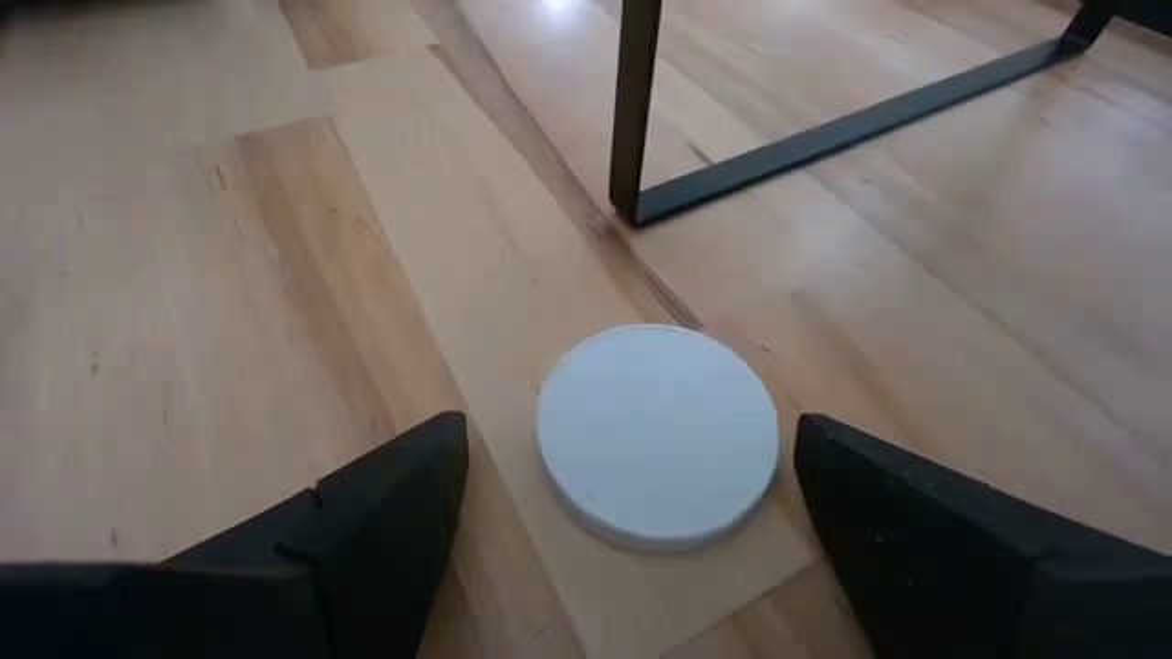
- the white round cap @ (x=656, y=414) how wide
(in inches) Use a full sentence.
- Measured across, the white round cap @ (x=656, y=414) comes to 1.8in.
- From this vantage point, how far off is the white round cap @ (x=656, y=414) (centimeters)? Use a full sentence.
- The white round cap @ (x=656, y=414) appears at a camera distance of 11.5cm.
